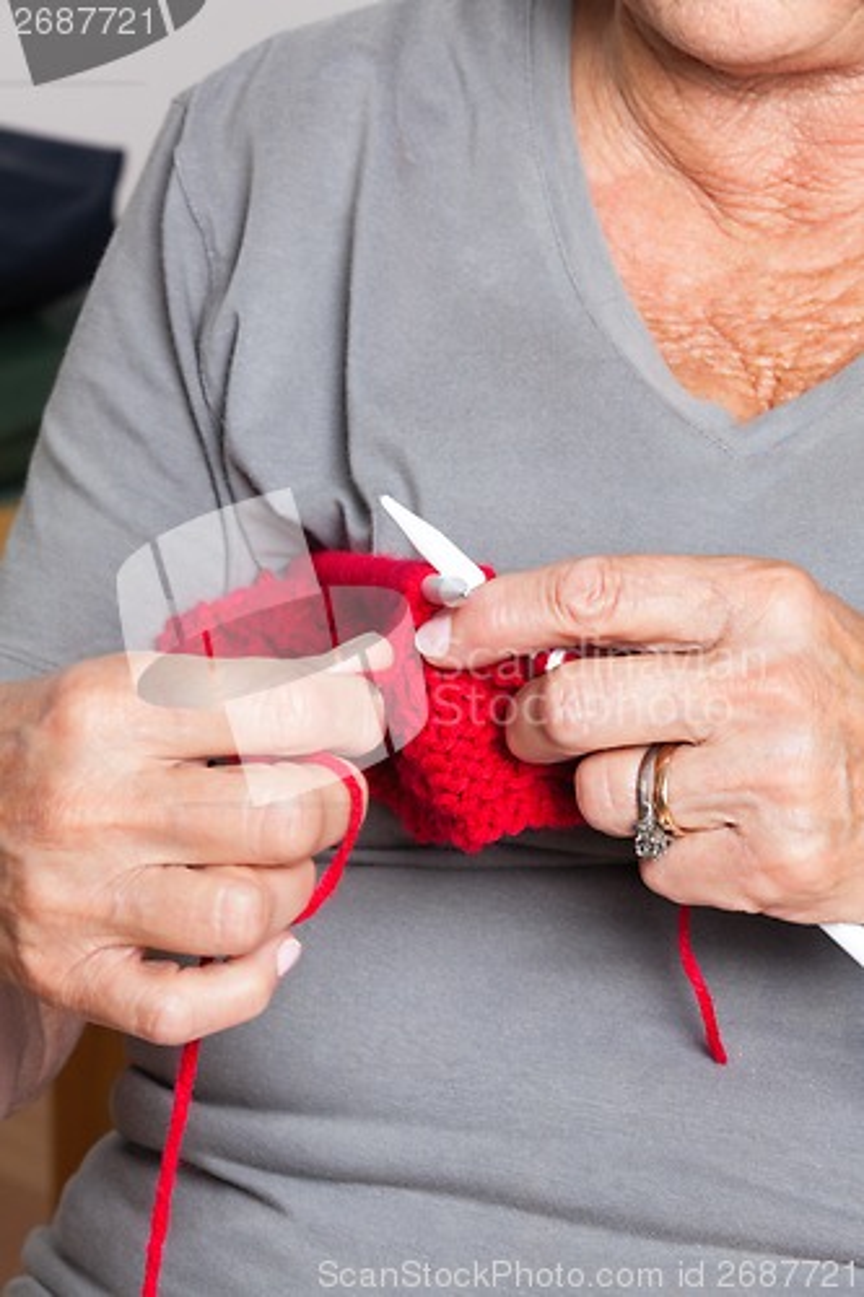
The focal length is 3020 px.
1. how long is the gold ring seen at (665, 789) actually, not in the image
Round it.
2 centimetres.
2. how far is it the white knitting needle seen at (437, 556) to the gold ring seen at (665, 789)
Round it.
8 centimetres.
3. Quick check: how far is the strand of yarn seen at (699, 987) from the ring with gemstone seen at (647, 810)? Round it.
7 centimetres.
